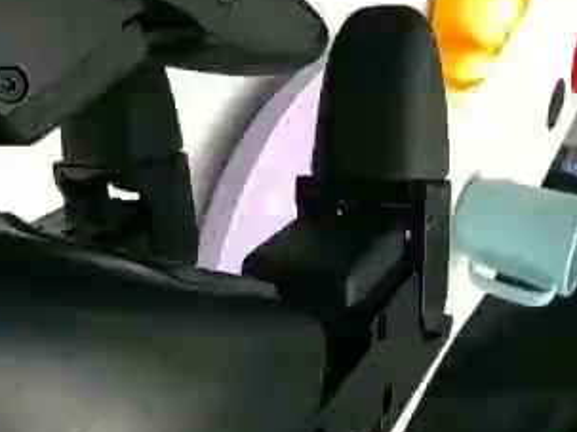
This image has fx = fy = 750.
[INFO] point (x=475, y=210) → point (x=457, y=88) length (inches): 6.0
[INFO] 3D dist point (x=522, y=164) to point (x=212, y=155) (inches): 19.7
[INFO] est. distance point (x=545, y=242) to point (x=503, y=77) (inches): 5.7
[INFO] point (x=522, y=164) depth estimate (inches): 28.6
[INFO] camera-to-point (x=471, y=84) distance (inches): 18.0
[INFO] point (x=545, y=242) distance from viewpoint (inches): 21.8
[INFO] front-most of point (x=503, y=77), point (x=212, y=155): point (x=212, y=155)
